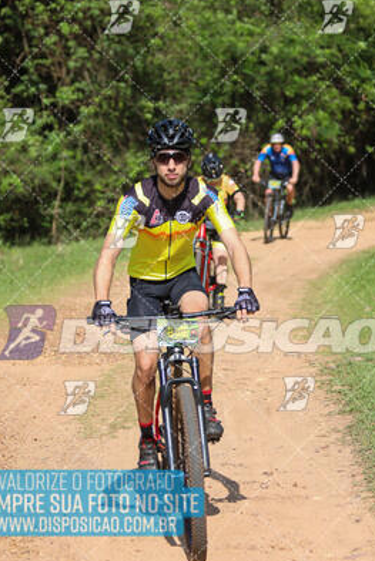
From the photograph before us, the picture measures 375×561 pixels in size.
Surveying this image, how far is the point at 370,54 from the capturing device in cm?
2809

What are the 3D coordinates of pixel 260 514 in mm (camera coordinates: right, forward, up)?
(449, 5828, -1446)

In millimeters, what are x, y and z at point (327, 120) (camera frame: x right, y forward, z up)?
(4057, 27102, 4659)

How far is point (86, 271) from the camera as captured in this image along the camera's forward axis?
18.5 meters

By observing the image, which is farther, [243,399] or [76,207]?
[76,207]

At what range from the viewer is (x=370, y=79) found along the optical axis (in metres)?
27.8

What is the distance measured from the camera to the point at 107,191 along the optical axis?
1052 inches

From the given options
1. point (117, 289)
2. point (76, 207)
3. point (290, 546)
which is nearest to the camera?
point (290, 546)

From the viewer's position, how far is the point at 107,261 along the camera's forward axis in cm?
568

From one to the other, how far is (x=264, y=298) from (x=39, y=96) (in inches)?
619

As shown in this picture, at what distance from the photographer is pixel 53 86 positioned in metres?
27.9

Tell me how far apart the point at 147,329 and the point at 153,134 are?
47.6 inches

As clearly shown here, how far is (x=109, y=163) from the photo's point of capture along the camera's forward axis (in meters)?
27.0

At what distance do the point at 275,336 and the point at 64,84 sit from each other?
17.8m

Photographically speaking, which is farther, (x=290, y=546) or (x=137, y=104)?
(x=137, y=104)

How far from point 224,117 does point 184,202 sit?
70.9 ft

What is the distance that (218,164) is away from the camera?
11.8m

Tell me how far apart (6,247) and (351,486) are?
65.4 feet

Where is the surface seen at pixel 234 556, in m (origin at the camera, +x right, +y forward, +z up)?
(0.26, 5.25, -1.53)

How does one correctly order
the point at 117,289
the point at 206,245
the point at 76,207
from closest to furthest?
the point at 206,245 < the point at 117,289 < the point at 76,207

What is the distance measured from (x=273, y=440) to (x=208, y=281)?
12.6ft

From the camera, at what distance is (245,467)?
681cm
